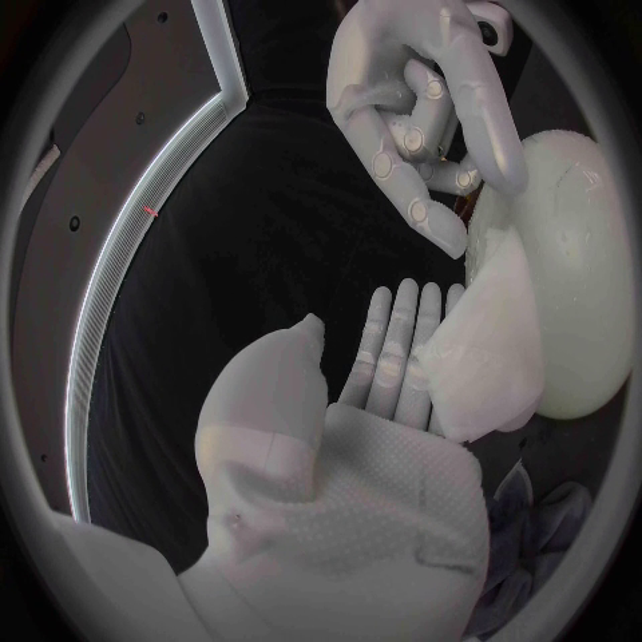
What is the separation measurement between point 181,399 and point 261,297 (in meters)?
0.488

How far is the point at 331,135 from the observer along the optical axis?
736 mm

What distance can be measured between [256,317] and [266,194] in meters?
0.444

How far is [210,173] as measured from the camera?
0.776 m

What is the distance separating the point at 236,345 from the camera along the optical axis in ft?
1.967

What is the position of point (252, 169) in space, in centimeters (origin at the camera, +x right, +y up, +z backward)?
(-35.0, 60.5, -74.0)

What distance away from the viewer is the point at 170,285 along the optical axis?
2.220ft

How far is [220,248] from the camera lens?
26.65 inches

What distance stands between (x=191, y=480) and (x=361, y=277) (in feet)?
3.029

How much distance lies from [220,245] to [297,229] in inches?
13.61

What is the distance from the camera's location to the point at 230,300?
2.071 ft

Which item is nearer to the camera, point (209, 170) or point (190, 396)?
point (190, 396)

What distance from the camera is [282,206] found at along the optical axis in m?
0.680

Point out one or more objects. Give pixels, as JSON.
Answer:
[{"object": "sheet face mask", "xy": [486, 353]}]

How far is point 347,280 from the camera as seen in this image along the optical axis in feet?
1.977

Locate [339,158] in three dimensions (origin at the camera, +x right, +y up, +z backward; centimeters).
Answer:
(7.4, 59.9, -70.4)
